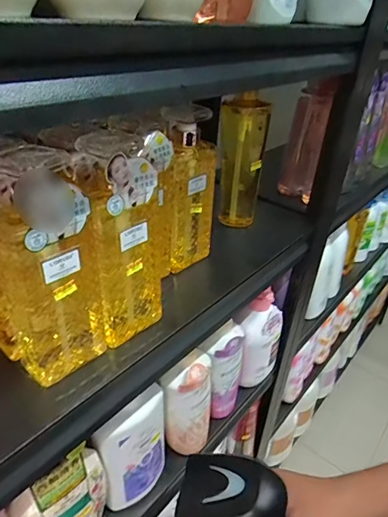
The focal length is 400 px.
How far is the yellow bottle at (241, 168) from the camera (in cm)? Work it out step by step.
Edge pixels: (245, 92), (242, 228)
True size ≈ 22.4 cm
Size in the image = sqrt((245 - 242)^2 + (228 - 92)^2) = 136 px
Distance from the camera = focal length * true size / size in the image = 400 * 22.4 / 136 = 65.9 cm
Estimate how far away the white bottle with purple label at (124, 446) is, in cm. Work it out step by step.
Edge pixels: (155, 383), (111, 510)
True size ≈ 19.9 cm
Size in the image = sqrt((155 - 111)^2 + (510 - 383)^2) = 134 px
Distance from the camera = focal length * true size / size in the image = 400 * 19.9 / 134 = 59.4 cm
